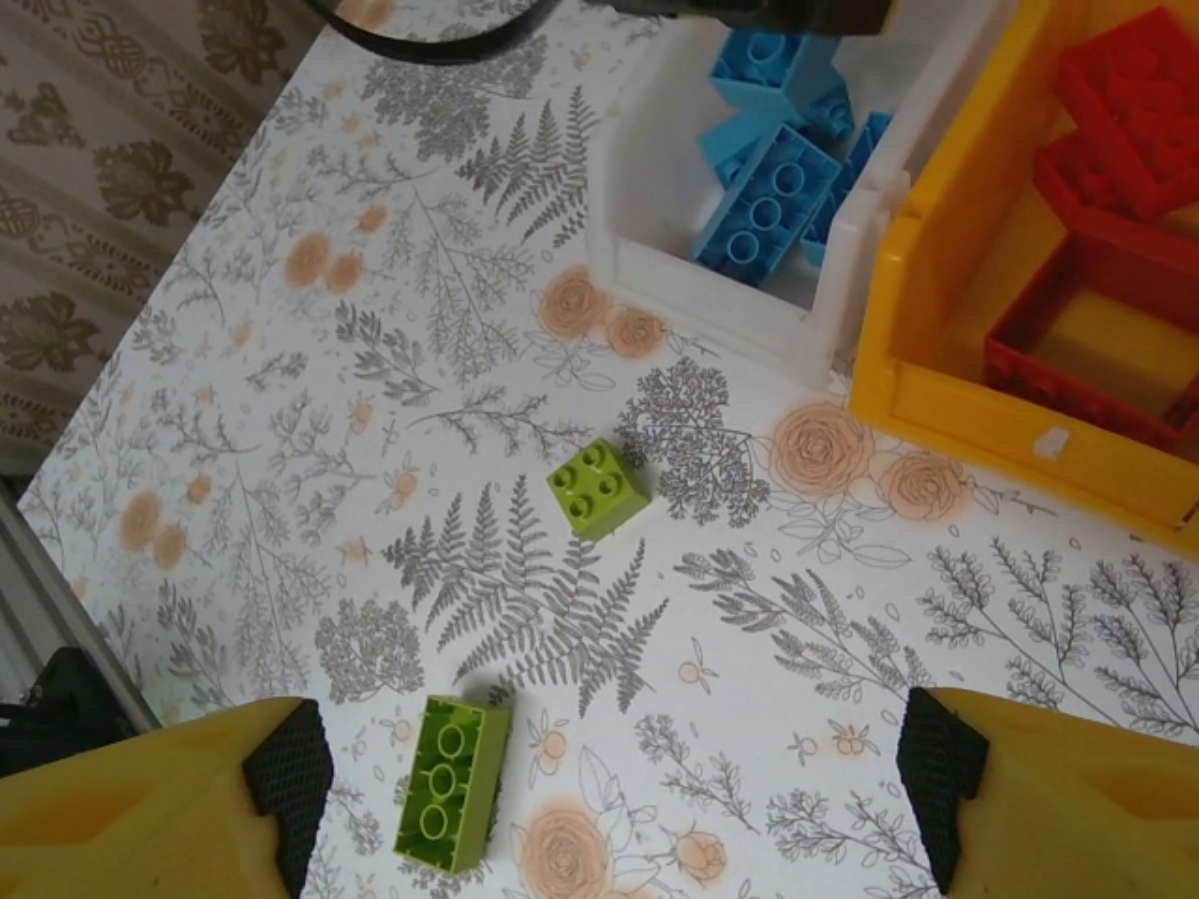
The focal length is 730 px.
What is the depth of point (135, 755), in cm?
7.4
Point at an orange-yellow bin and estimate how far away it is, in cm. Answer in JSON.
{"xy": [976, 229], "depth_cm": 26.0}
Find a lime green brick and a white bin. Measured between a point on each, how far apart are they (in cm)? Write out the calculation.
Lime green brick: at (596, 491), depth ≈ 31.1 cm
White bin: at (656, 191), depth ≈ 32.4 cm
Gap across the image ≈ 13.5 cm
Depth gap = 32.4 − 31.1 = 1.3 cm
Distance = √(gap across the image² + depth gap²) = √(13.5² + 1.3²) = 13.6 cm
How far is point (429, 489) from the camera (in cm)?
37.7
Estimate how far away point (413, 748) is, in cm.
33.6
